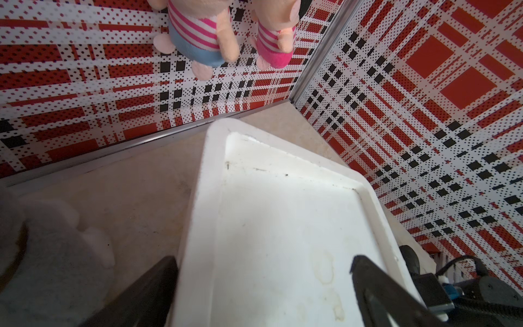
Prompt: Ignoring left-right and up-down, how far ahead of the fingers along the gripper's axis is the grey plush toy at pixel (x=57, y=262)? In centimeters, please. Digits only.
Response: 6.1

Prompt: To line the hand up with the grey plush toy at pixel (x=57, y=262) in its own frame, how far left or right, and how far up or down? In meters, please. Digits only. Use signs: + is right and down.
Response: -0.211, 0.082

